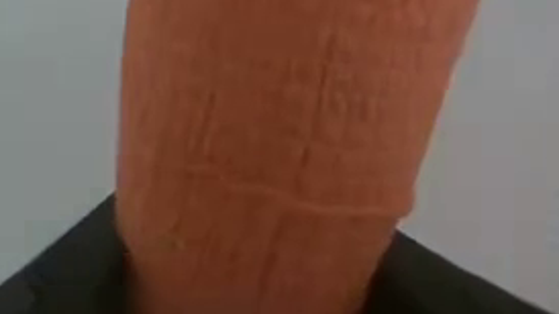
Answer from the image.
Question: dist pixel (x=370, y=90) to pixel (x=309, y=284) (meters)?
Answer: 0.024 meters

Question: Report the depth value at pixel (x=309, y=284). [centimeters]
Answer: 8.0 centimeters

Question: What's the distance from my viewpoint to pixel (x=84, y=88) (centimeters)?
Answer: 19.5 centimeters

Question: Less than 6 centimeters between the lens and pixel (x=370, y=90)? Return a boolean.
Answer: False

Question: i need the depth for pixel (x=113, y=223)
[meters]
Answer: 0.089 meters

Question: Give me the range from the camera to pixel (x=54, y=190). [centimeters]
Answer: 19.8 centimeters

